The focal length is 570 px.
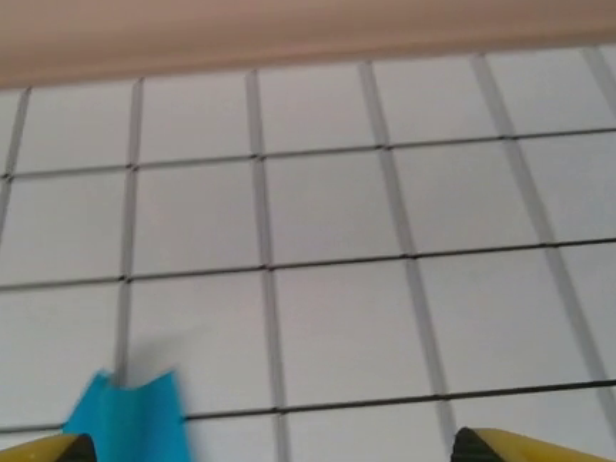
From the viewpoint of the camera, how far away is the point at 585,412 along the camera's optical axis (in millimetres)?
348

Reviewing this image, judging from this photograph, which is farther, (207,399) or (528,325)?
(528,325)

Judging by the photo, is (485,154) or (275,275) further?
(485,154)

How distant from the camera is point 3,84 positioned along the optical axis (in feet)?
1.585

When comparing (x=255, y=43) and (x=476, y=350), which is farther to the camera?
(x=255, y=43)

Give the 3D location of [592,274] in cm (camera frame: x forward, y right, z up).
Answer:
(40.0, 19.4, -3.0)

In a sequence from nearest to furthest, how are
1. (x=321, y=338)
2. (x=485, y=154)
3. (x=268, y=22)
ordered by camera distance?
(x=321, y=338), (x=485, y=154), (x=268, y=22)

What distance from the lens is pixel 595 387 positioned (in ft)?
1.176

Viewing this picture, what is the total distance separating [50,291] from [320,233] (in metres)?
0.195

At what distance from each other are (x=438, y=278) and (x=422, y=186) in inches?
3.12

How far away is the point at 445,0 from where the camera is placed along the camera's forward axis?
501 mm

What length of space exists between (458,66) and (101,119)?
1.021ft

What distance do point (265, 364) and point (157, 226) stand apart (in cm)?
13.4

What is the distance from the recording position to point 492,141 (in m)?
0.463

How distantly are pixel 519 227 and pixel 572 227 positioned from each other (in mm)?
38

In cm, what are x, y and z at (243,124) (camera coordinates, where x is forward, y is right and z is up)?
(46.5, -5.4, 8.7)

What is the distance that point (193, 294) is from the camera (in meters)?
0.381

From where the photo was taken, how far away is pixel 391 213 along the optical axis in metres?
0.422

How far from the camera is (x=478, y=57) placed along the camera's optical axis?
0.516 m

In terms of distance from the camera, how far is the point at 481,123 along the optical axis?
0.473m

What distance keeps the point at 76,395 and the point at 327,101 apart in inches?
11.89

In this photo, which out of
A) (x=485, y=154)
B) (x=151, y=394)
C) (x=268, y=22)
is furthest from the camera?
(x=268, y=22)

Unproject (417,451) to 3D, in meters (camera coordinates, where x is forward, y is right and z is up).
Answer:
(0.331, 0.064, -0.129)
